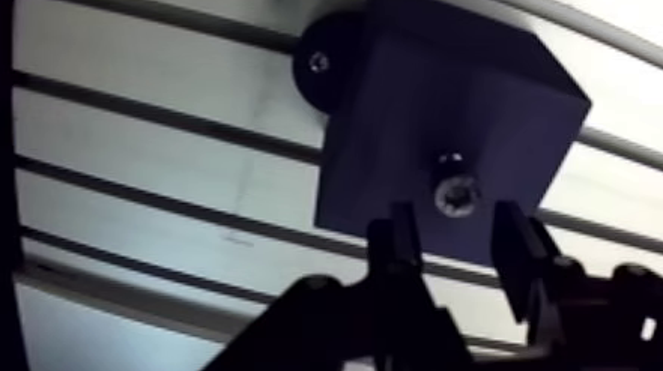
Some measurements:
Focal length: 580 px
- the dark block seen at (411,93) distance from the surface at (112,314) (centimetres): 23.9
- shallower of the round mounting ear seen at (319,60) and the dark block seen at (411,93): dark block
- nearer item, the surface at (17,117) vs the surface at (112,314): surface at (17,117)
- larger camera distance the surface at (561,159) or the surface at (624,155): surface at (624,155)
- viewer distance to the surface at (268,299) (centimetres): 32.8
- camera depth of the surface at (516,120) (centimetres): 17.8
